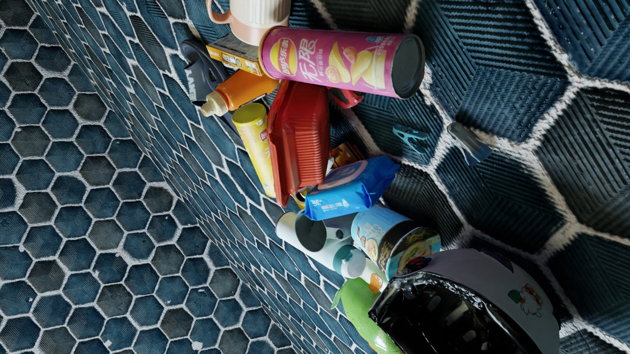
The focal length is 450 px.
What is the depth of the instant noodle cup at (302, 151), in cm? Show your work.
Endpoints: (282, 80), (287, 204)
Real size ≈ 19.1 cm
Size in the image = sqrt((287 - 282)^2 + (204 - 80)^2) = 124 px
Depth = focal length * real size / size in the image = 450 * 19.1 / 124 = 69.3 cm
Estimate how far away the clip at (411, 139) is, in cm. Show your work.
Endpoints: (392, 126), (427, 138)
Real size ≈ 4.9 cm
Size in the image = sqrt((427 - 392)^2 + (138 - 126)^2) = 37 px
Depth = focal length * real size / size in the image = 450 * 4.9 / 37 = 59.6 cm
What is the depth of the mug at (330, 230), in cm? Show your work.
Endpoints: (295, 230), (351, 233)
Real size ≈ 10.4 cm
Size in the image = sqrt((351 - 295)^2 + (233 - 230)^2) = 56 px
Depth = focal length * real size / size in the image = 450 * 10.4 / 56 = 83.6 cm
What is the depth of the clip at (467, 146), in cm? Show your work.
Endpoints: (453, 121), (482, 160)
Real size ≈ 5.6 cm
Size in the image = sqrt((482 - 453)^2 + (160 - 121)^2) = 49 px
Depth = focal length * real size / size in the image = 450 * 5.6 / 49 = 51.4 cm
